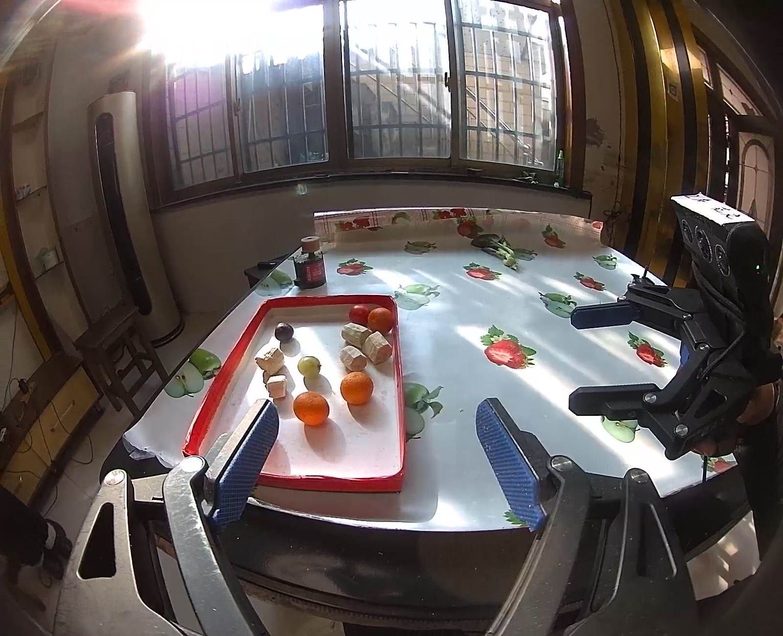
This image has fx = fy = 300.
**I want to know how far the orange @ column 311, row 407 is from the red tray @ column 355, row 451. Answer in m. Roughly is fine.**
~0.06 m

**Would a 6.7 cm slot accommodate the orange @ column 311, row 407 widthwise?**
Yes

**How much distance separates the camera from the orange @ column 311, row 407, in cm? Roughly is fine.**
~27 cm

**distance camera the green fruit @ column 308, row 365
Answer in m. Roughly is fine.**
~0.34 m

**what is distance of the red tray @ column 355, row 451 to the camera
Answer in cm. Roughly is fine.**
~26 cm

